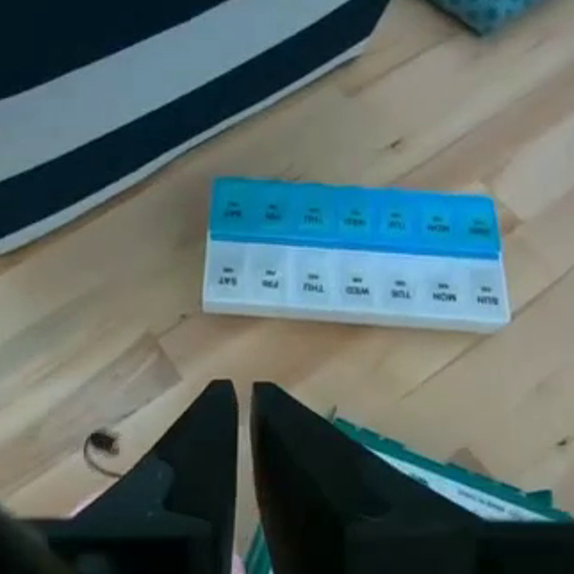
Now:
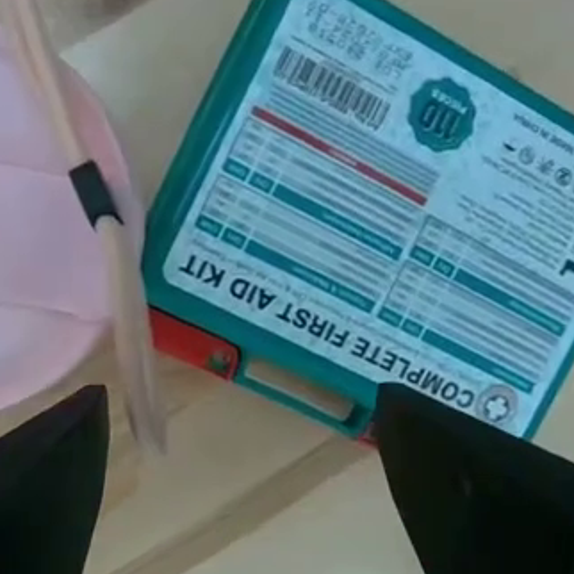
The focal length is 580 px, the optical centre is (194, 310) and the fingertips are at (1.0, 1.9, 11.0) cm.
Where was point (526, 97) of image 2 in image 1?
[463, 480]
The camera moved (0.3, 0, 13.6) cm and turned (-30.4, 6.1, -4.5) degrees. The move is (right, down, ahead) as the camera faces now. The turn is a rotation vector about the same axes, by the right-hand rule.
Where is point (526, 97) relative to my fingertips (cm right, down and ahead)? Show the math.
Same point in image 1: (463, 480)
Lens distortion: small
Corrected for the turn = (463, 480) rotated by (30.4, -6.1, 4.5) degrees = (385, 182)
Shift in x = 385 − 526 = -141 px
Pixels from centre = 385 − 194 = 191 px
Depth = (focal length × move right − pixels from centre × move ahead) ÷ shift = (580 × 0.3 − 191 × 13.6) ÷ (-141) = (174 − 2597.6) ÷ (-141) = -2423.6 ÷ (-141) = 17.2 cm
Right of the camera ≈ 10.0 cm
Down from the camera ≈ -6.4 cm
From the fingertips = (right, down, depth) − fingertips = (10.0, -6.4, 17.2) − (1.0, 1.9, 11.0) = (9.0, -8.3, 6.2) cm
Between the fingers? no
